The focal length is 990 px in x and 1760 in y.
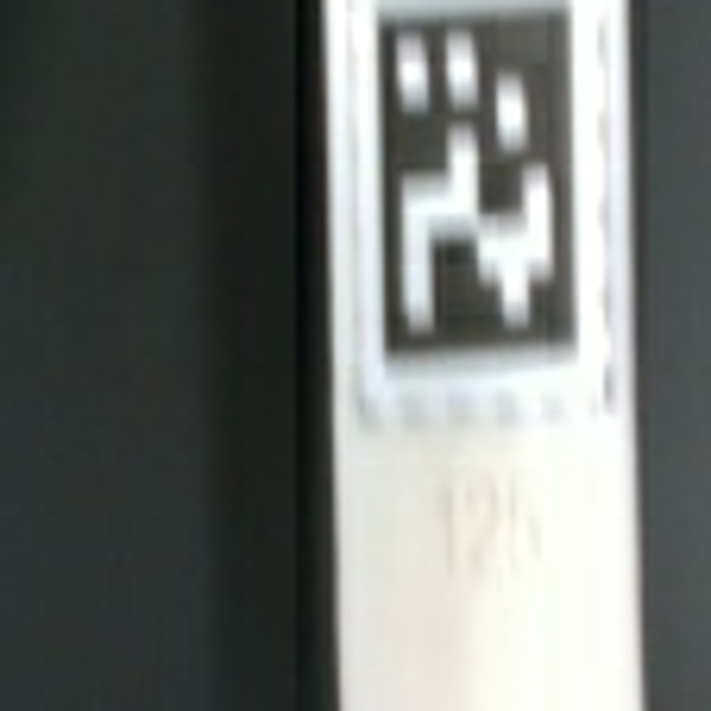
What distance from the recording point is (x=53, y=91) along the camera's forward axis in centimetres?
13.2

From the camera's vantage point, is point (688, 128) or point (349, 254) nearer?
point (349, 254)

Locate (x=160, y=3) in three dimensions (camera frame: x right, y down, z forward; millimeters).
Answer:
(-26, -26, 133)

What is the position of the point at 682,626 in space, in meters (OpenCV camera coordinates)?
(0.043, 0.020, 0.129)

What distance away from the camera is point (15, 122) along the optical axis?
0.132m

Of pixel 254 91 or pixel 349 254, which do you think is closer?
pixel 349 254

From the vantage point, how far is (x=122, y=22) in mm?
132

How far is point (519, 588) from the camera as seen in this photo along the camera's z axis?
0.322 ft

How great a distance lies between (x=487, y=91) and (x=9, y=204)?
0.066 meters

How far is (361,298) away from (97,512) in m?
0.047

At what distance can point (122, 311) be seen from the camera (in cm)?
13.1

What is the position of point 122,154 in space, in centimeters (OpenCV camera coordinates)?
(-3.1, -1.5, 13.2)

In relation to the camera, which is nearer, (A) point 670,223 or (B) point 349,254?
(B) point 349,254

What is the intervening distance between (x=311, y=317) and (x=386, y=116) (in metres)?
0.033

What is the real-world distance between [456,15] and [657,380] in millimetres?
47

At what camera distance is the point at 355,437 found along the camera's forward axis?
0.100 meters

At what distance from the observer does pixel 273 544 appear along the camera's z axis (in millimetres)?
129

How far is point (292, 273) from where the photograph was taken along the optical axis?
13.1 centimetres

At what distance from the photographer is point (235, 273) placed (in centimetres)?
13.1

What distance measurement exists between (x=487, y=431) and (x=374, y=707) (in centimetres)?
1.9
